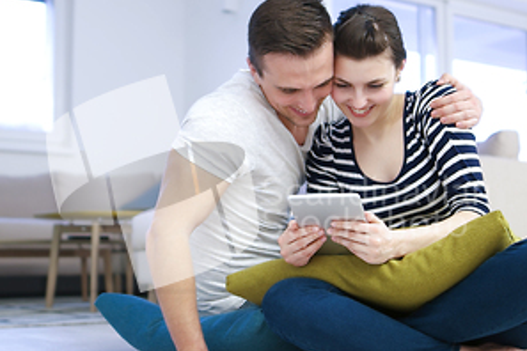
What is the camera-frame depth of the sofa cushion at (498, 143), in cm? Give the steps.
Edge pixels: (477, 145), (519, 145)
True size across the line of sight ≈ 19.6 cm
Size in pixels = 519 - 477 = 42 px
Focal length ≈ 780 px
Distance from the camera = focal length · true size / size in pixels = 780 · 19.6 / 42 = 364.0 cm
